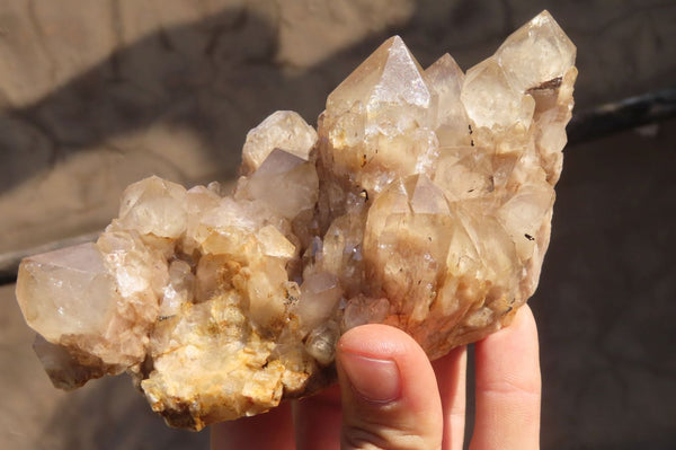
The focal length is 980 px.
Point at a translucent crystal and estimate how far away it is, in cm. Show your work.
Position in the image: (323, 237)
Opposite edges: (49, 368), (567, 120)
Size in the image = √((567 − 49)² + (368 − 120)²) = 574 px
True size ≈ 12.5 cm
Distance from the camera = focal length × true size / size in the image = 980 × 12.5 / 574 = 21.3 cm
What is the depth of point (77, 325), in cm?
19.9
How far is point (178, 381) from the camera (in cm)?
20.4
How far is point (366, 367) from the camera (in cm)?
19.6
